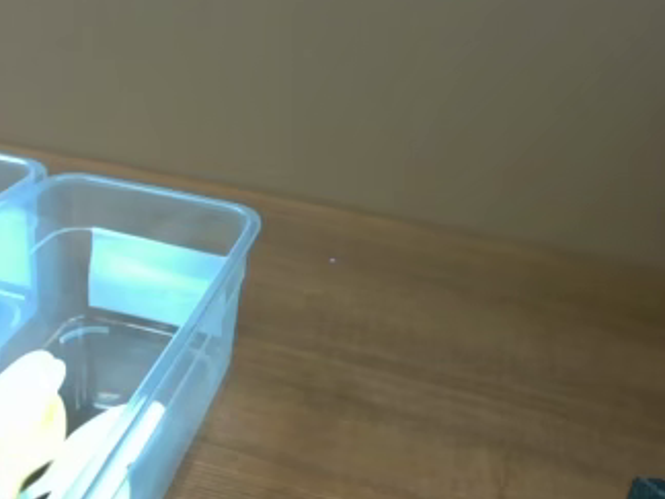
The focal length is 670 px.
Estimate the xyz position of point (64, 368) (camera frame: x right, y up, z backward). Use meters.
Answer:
(-0.148, -0.066, -0.358)

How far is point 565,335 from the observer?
500 mm

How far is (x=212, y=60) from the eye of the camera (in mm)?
594

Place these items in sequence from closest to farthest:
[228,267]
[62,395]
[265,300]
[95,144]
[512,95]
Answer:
[228,267]
[62,395]
[265,300]
[512,95]
[95,144]

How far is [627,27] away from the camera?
20.66 inches

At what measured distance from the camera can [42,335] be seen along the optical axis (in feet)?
1.330

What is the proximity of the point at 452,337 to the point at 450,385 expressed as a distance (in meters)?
0.055

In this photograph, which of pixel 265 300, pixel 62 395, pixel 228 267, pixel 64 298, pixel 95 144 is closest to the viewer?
pixel 228 267

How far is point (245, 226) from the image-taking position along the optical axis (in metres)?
0.358

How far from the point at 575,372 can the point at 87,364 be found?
0.320 m

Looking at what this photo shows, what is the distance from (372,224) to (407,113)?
105 millimetres

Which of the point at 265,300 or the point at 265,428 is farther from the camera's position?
the point at 265,300

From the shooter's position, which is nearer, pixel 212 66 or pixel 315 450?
pixel 315 450

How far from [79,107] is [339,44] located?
0.265 meters

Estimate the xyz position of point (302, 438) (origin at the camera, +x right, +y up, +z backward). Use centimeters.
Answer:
(-1.7, -10.4, -36.6)

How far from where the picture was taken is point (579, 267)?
1.971 feet

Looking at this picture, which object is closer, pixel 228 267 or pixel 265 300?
pixel 228 267

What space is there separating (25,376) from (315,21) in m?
0.369

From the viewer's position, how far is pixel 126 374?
0.385 meters

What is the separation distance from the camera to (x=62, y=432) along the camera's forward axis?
321 mm

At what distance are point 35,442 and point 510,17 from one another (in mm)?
454

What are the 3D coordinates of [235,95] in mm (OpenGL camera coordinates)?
(-89, 140, -605)

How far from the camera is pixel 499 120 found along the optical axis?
576mm
